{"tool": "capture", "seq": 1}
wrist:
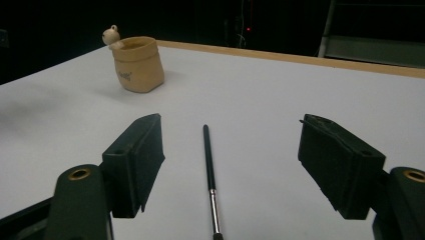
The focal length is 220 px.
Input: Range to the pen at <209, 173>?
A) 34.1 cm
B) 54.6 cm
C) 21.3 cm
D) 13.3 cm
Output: C) 21.3 cm
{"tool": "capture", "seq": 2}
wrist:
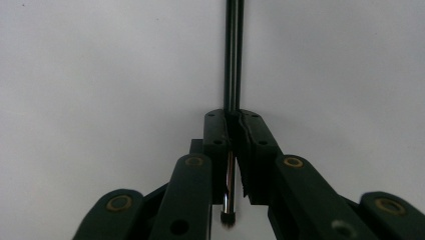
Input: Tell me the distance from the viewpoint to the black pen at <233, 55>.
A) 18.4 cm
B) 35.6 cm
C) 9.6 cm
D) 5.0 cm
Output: C) 9.6 cm
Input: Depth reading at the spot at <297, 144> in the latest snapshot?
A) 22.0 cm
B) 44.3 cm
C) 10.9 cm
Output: C) 10.9 cm
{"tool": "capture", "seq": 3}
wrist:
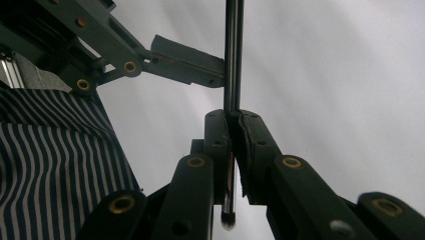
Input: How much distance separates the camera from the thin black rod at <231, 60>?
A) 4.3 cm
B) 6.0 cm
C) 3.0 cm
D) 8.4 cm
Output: D) 8.4 cm
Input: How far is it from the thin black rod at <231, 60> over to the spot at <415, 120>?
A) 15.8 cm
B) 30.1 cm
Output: A) 15.8 cm
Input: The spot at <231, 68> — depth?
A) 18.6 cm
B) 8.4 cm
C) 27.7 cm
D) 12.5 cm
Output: B) 8.4 cm
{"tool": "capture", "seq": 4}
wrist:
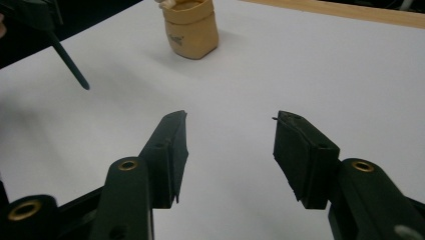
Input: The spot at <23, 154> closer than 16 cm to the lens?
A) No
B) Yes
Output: A) No
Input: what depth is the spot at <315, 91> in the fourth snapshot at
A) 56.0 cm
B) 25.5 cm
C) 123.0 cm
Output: B) 25.5 cm
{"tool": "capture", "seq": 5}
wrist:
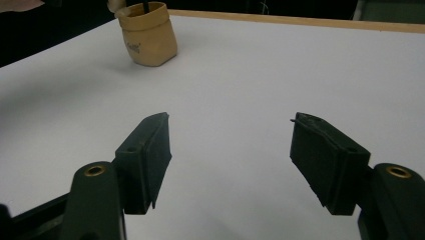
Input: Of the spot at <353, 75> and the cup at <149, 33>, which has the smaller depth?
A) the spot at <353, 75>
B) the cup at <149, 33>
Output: A) the spot at <353, 75>
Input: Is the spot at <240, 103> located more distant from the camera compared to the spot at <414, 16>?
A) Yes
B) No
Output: B) No
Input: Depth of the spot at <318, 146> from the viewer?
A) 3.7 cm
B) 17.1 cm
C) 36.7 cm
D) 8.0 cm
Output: D) 8.0 cm
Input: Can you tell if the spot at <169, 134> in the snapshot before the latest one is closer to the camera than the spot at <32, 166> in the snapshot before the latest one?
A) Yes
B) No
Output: A) Yes
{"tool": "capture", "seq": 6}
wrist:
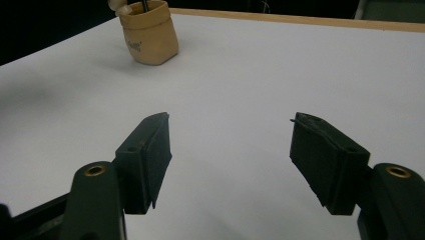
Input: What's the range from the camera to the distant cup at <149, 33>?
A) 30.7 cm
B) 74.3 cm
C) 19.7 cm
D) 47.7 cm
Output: A) 30.7 cm
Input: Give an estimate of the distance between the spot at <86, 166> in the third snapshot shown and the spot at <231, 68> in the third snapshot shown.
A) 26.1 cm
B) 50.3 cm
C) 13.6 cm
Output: A) 26.1 cm
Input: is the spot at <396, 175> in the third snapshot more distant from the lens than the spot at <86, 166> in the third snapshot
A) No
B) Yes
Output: A) No
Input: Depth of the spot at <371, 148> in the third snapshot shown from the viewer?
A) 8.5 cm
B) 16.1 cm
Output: B) 16.1 cm
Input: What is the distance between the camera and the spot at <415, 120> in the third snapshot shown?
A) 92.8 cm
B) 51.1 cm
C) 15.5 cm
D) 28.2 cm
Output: C) 15.5 cm
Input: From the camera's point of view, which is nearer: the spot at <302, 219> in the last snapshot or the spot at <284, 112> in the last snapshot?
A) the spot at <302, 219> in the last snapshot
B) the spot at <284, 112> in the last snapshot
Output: A) the spot at <302, 219> in the last snapshot
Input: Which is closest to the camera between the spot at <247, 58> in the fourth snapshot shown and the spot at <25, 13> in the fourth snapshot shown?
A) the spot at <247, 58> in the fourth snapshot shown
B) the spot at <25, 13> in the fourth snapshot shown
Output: B) the spot at <25, 13> in the fourth snapshot shown
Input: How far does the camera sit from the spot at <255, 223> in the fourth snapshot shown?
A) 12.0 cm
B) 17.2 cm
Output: B) 17.2 cm
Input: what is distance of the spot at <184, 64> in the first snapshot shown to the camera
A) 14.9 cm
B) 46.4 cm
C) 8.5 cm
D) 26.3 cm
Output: B) 46.4 cm
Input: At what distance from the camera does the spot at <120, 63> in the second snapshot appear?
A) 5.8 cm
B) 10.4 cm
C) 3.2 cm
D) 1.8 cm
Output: B) 10.4 cm
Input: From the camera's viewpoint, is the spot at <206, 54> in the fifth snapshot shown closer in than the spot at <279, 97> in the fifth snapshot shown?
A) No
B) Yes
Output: A) No
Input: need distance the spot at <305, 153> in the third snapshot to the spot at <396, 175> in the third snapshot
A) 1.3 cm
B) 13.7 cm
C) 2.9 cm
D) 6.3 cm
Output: D) 6.3 cm
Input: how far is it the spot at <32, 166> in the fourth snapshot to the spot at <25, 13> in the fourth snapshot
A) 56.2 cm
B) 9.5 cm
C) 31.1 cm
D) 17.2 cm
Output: D) 17.2 cm
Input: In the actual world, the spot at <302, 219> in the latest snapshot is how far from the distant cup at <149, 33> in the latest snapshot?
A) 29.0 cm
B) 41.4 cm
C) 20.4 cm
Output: A) 29.0 cm
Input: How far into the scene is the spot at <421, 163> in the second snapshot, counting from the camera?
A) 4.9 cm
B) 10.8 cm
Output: B) 10.8 cm
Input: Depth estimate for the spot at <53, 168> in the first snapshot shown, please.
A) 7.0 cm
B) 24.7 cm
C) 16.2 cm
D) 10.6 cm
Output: B) 24.7 cm
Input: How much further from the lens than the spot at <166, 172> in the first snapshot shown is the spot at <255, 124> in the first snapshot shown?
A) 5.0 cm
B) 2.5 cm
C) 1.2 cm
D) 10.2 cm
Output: A) 5.0 cm
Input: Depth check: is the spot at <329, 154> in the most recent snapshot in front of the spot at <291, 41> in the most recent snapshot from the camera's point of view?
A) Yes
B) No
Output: A) Yes
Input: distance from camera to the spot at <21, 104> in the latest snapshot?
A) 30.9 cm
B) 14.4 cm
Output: A) 30.9 cm
